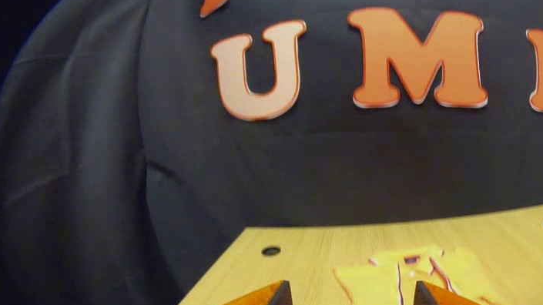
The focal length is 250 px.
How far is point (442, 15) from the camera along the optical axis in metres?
0.48

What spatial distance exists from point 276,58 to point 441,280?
0.77 m

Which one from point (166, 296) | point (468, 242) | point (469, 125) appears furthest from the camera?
point (166, 296)

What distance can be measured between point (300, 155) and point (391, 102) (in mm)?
313

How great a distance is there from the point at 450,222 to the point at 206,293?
712mm

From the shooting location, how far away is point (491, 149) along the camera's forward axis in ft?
1.64

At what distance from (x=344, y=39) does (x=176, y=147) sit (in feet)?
2.14

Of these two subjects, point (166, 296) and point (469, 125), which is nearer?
point (469, 125)

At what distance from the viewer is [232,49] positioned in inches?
29.10

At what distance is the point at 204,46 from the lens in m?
0.77

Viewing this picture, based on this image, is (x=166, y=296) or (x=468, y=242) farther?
(x=166, y=296)

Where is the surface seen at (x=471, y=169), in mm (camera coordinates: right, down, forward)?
(568, 41, 535)

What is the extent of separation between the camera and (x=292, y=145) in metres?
0.73

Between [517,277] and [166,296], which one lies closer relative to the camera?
[517,277]

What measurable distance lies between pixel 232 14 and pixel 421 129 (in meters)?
0.75

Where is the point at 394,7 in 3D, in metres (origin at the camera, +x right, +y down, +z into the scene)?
(0.302, -0.500, 0.539)

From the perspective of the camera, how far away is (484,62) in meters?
0.46

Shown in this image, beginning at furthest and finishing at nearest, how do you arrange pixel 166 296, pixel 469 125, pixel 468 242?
pixel 166 296, pixel 469 125, pixel 468 242

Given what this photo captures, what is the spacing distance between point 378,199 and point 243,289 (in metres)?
0.48

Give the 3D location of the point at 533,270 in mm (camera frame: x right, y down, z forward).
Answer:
(481, 257, 210)

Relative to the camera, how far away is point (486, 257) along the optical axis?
329 millimetres

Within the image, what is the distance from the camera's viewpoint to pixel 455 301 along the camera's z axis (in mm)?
79

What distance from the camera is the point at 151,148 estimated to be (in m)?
0.81
